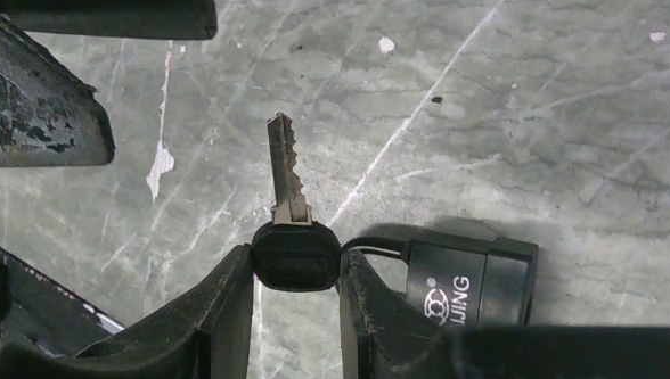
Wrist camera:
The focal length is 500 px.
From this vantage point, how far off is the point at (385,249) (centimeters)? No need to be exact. The point at (385,249) sits about 22cm away.
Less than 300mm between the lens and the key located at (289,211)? yes
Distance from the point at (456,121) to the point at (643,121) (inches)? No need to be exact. That's roughly 3in.
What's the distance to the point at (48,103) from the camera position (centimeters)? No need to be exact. That's 9cm.
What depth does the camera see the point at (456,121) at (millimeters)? The point at (456,121) sits about 209mm away.
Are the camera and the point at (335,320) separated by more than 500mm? no
